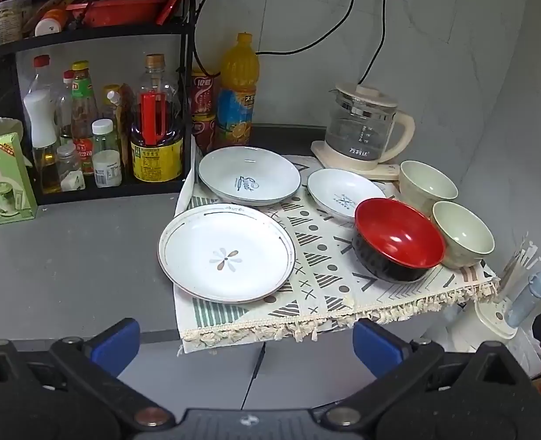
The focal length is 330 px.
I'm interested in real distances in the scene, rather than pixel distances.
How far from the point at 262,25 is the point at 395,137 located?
48.2 cm

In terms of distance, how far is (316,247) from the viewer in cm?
53.6

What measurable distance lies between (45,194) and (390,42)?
34.43 inches

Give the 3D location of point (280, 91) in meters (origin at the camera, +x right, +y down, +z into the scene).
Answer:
(0.028, -0.310, 0.749)

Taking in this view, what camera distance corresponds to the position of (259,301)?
1.400ft

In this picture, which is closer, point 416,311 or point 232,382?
point 416,311

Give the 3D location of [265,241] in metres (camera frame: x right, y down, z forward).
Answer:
(-0.008, 0.033, 0.508)

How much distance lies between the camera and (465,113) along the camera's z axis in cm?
96.8

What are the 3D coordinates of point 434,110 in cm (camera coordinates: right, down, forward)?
(53.2, -35.8, 92.3)

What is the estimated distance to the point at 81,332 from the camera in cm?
34.7

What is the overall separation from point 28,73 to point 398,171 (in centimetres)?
88.5

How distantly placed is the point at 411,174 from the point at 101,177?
66.9 centimetres

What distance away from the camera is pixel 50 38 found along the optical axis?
0.366 meters

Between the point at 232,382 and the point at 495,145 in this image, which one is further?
the point at 495,145

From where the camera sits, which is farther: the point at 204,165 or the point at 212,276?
the point at 204,165

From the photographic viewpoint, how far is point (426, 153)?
40.93 inches

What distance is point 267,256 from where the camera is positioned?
0.490 meters

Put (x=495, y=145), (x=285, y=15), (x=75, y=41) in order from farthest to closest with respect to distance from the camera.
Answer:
(x=495, y=145) > (x=285, y=15) > (x=75, y=41)

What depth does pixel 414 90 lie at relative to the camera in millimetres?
854

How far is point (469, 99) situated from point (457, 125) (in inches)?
4.27

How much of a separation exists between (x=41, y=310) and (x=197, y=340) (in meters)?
0.226

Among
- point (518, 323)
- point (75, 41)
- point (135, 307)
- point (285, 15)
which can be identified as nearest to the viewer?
point (135, 307)

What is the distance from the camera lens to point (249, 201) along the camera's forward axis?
56.1 cm
